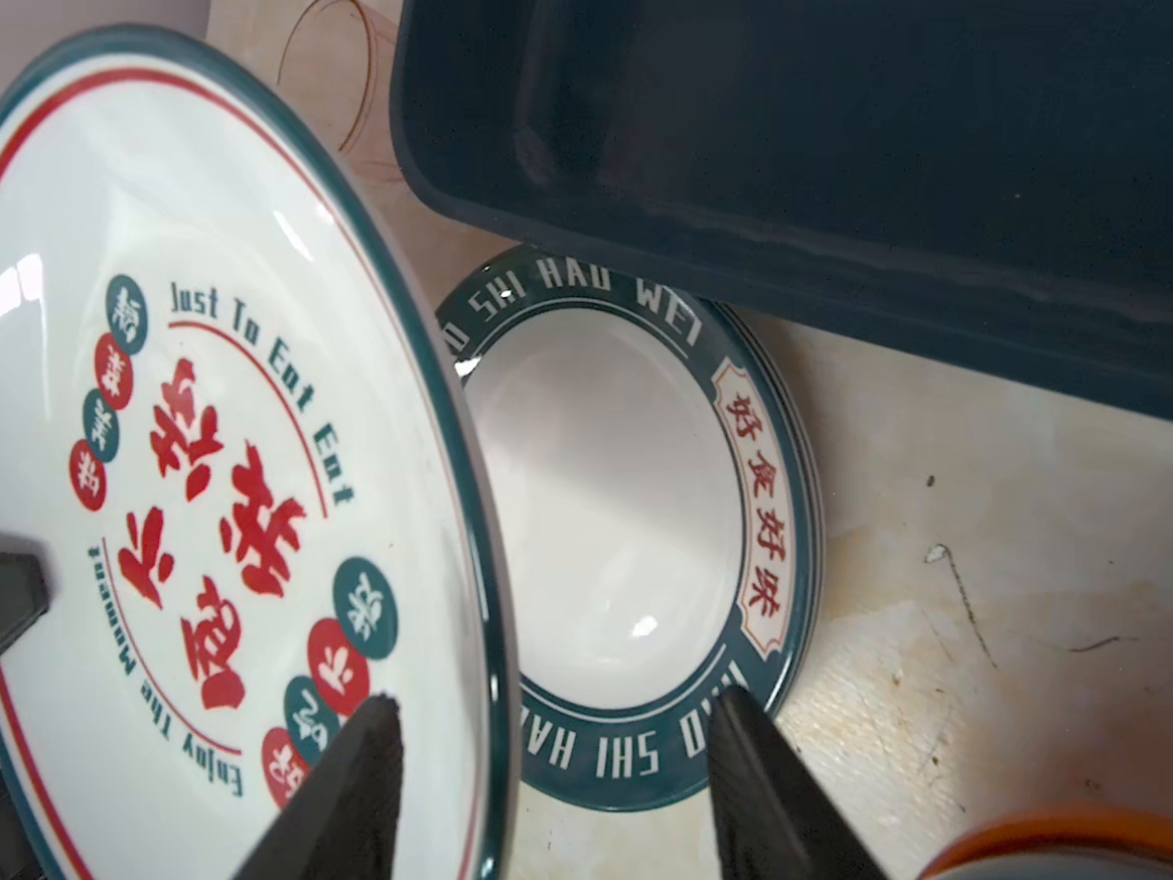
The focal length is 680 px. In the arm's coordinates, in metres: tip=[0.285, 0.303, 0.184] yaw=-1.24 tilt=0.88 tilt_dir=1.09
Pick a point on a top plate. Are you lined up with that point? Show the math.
Top plate: at (199, 409)
Where the gripper would land if lowered vertically: (545, 727)
Offset right in the image ≈ -0.083 m
Offset up in the image ≈ 0.043 m
Image right, in the arm's axes = (cos(yaw), sin(yaw)) = (cos(-1.24), sin(-1.24)) = (0.325, -0.946)
Image up, in the arm's axes = (-sin(yaw), cos(yaw)) = (0.946, 0.325)
Move = offset right × image right + offset up × image up = -0.083 × (0.325, -0.946) + 0.043 × (0.946, 0.325) = (0.014, 0.092) m
Target = tip + move = (0.285, 0.303) + (0.014, 0.092) = (0.299, 0.395) m
Length of the move = √(0.014² + 0.092²) = 0.093 m
Lined up (within 0.02 m)? 0.093 ≥ 0.02, so no
